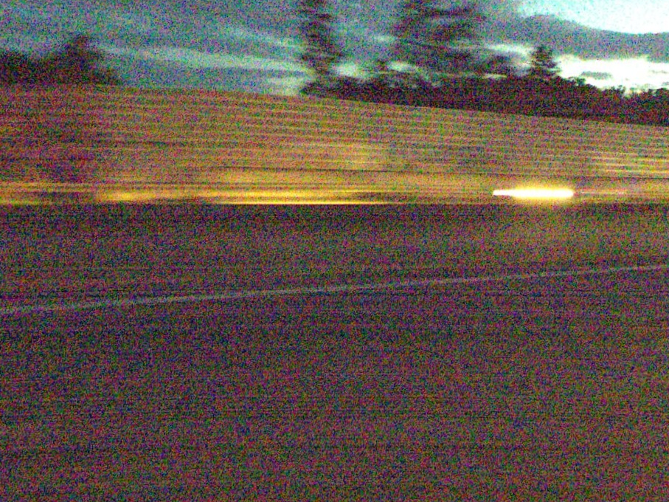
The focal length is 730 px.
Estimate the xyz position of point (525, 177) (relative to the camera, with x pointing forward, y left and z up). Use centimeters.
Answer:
(3807, -1016, 374)

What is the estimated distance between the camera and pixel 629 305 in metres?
8.55

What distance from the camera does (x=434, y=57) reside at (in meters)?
62.0

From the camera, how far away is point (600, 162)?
41.0m

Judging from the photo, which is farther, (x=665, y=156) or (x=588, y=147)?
(x=665, y=156)

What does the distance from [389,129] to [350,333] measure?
27.7 metres

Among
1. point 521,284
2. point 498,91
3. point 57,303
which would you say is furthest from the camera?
point 498,91

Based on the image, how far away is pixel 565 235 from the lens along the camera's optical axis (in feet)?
43.1

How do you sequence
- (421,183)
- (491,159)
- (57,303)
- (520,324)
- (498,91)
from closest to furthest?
(520,324)
(57,303)
(421,183)
(491,159)
(498,91)

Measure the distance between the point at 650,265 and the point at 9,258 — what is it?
393 inches

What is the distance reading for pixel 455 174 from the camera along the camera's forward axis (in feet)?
117

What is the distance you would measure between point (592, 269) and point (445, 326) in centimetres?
565

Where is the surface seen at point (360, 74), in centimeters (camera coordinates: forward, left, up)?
(5973, -215, 1418)

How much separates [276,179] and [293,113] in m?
2.88

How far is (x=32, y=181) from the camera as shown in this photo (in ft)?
92.1

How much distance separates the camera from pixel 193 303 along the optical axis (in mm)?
8053

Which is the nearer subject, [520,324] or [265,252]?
[520,324]

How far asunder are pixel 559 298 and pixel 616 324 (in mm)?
1541

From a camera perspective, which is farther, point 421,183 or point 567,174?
point 567,174

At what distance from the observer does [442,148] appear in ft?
116

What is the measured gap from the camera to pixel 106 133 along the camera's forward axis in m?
27.6

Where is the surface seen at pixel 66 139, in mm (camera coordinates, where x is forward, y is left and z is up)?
(28134, 10383, 4186)

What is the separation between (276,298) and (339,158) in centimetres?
2441
